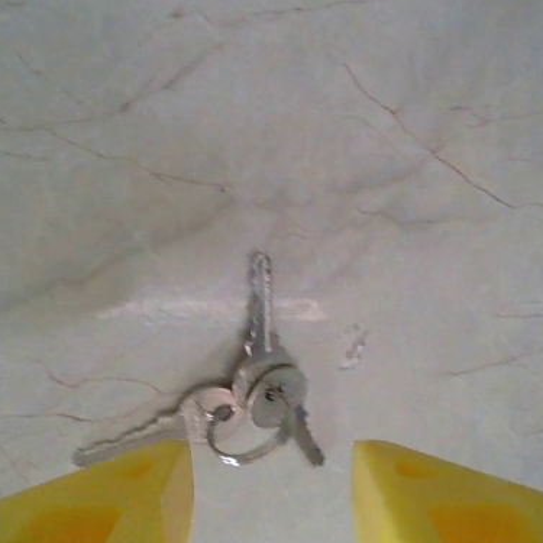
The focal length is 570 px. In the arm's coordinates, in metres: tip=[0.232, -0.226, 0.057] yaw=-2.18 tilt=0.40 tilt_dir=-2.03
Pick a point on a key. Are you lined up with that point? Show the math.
Key: pixel (191, 419)
Spot straight below the gripper: (202, 348)
Offset right in the image ≈ -0.003 m
Offset up in the image ≈ -0.019 m
Image right, in the arm's axes = (cos(yaw), sin(yaw)) = (cos(-2.18), sin(-2.18)) = (-0.572, -0.820)
Image up, in the arm's axes = (-sin(yaw), cos(yaw)) = (0.820, -0.572)
Move = offset right × image right + offset up × image up = -0.003 × (-0.572, -0.820) + (-0.019) × (0.820, -0.572) = (-0.014, 0.013) m
Goal = tip + move = (0.232, -0.226) + (-0.014, 0.013) = (0.218, -0.213) m
Length of the move = √((-0.014)² + 0.013²) = 0.019 m
Lined up (within 0.02 m)? 0.019 < 0.02, so yes
